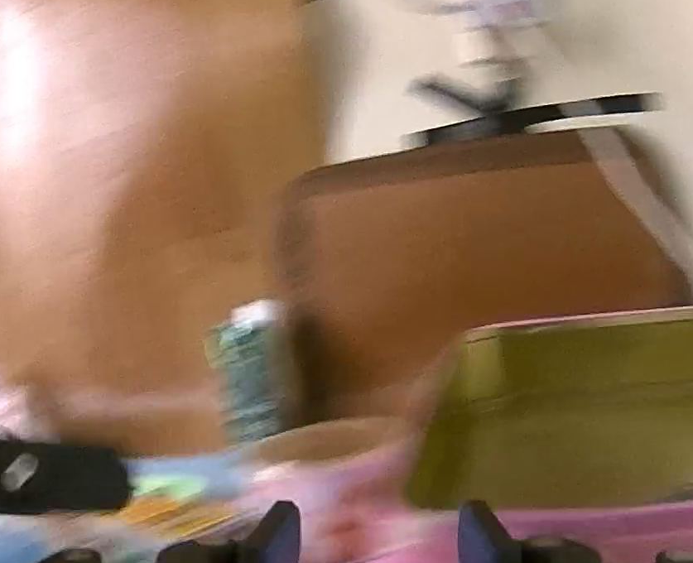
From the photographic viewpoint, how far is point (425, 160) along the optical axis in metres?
0.498

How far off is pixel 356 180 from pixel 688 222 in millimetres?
298

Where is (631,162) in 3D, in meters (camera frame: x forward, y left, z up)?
(0.477, -0.236, 0.107)

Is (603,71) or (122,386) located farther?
(122,386)

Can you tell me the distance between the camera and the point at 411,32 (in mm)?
507

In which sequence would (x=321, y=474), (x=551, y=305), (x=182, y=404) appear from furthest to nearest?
(x=182, y=404) > (x=551, y=305) > (x=321, y=474)

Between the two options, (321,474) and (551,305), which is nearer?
(321,474)

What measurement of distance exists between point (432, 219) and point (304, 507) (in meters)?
0.288

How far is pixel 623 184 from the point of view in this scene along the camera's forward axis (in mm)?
477

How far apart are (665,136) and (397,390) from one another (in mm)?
332

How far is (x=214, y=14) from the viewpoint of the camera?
0.501 meters

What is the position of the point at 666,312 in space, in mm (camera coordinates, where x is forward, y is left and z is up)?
(400, -227, -16)

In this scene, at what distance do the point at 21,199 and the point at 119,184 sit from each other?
11.3cm

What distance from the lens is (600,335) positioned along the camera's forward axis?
16.27 inches

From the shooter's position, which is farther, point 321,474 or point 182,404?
point 182,404

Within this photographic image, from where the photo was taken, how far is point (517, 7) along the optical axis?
1.442 ft

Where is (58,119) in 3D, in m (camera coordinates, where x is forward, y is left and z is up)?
(0.530, 0.272, 0.161)

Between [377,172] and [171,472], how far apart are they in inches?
11.42

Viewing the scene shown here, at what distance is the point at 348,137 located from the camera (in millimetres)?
520

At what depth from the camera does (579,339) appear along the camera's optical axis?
1.366 feet

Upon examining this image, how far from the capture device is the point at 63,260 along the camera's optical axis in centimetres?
54.7

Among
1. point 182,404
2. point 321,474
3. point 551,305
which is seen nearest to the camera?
point 321,474

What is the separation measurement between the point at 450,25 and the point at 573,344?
29.0 centimetres
